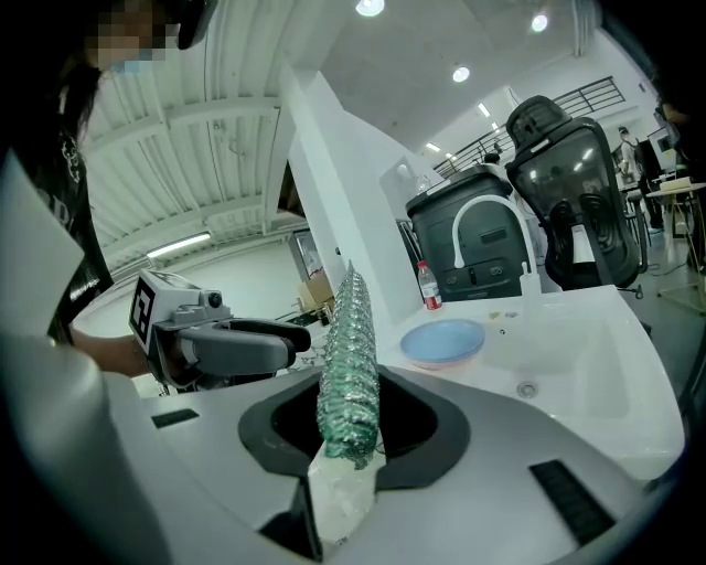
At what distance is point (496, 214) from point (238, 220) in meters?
3.863

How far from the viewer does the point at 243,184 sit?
81.73 inches

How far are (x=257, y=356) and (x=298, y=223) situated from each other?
13.517 ft

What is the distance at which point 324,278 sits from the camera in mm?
1773

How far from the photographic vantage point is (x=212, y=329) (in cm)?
11.3

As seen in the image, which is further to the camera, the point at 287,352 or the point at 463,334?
the point at 463,334

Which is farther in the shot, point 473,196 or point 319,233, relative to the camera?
point 319,233

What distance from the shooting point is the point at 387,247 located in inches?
29.16

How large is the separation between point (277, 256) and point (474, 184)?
13.171 feet

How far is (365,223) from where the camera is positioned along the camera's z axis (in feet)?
2.295

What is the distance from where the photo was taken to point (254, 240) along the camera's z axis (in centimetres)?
345.4

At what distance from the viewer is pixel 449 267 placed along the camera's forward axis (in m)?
0.828

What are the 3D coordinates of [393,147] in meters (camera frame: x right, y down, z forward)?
(0.669, -2.465, 2.517)

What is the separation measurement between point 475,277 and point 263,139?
98.56 inches

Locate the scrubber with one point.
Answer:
(348,354)

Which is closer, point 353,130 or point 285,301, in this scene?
point 353,130

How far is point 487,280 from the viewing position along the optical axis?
0.691m

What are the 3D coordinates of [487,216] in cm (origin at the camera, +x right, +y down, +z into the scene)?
(60.2, -30.3, 62.5)
